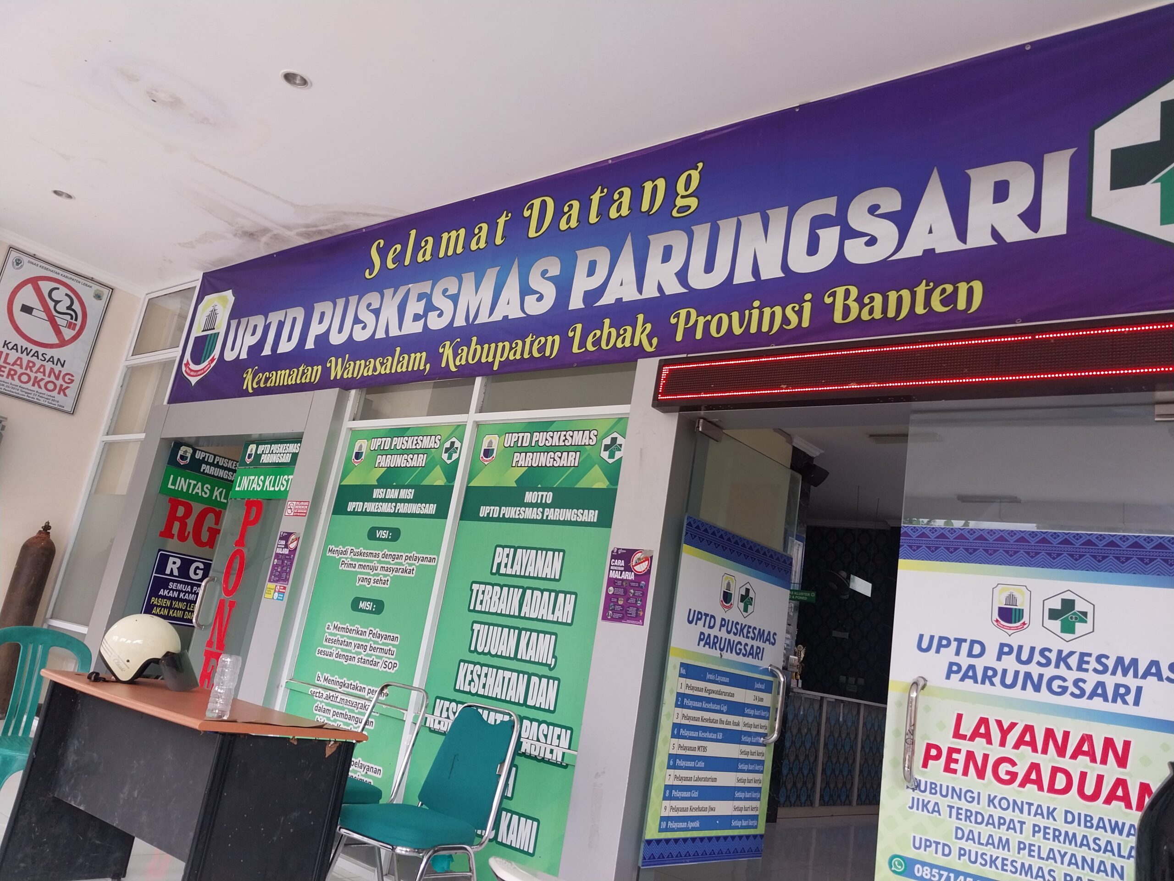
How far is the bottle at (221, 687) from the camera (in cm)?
292.4
